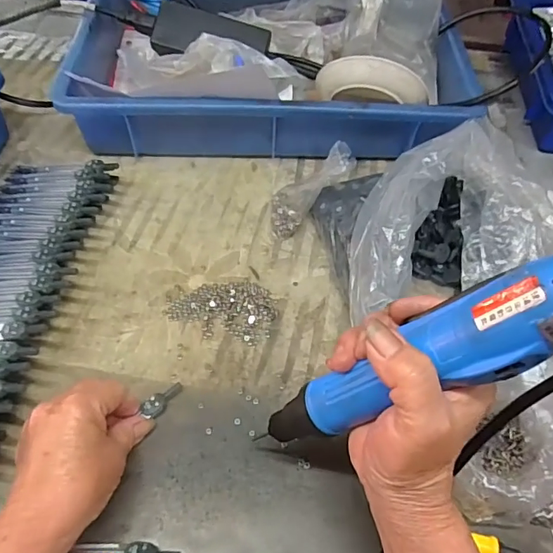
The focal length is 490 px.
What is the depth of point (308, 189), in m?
0.463
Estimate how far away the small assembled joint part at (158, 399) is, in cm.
37.1
